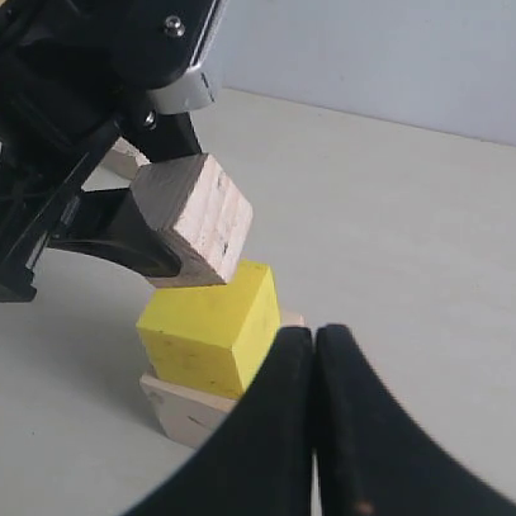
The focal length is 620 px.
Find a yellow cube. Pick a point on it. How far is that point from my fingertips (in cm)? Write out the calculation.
Where the fingertips would meet: pixel (314, 373), depth ≈ 12.0 cm
Yellow cube: pixel (208, 336), depth ≈ 33.9 cm
Forward = object depth - fingertip depth = 33.9 - 12.0 = 21.9 cm
Right of the fingertips ≈ -5.4 cm
Down from the fingertips ≈ 4.2 cm
Straight-line distance = sqrt(forward^2 + right^2 + down^2) = sqrt(21.9^2 + (-5.4)^2 + 4.2^2) = 22.9 cm
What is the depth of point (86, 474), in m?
0.438
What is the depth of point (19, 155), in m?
0.258
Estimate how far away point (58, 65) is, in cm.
23.5
